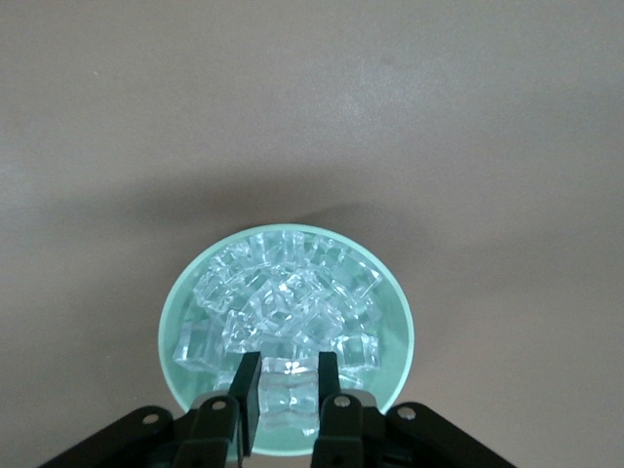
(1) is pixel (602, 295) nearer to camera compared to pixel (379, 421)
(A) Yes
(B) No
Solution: B
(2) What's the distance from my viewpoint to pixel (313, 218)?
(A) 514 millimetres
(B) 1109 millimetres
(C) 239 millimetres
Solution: C
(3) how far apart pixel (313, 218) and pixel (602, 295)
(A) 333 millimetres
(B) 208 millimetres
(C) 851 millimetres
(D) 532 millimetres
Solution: B
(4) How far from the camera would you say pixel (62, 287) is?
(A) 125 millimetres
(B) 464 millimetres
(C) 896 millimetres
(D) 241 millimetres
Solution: D
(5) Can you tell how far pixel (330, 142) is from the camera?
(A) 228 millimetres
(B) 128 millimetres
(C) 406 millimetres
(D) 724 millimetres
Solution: A
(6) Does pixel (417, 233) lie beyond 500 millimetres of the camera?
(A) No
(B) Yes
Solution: A
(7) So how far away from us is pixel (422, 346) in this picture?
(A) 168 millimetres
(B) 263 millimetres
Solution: B
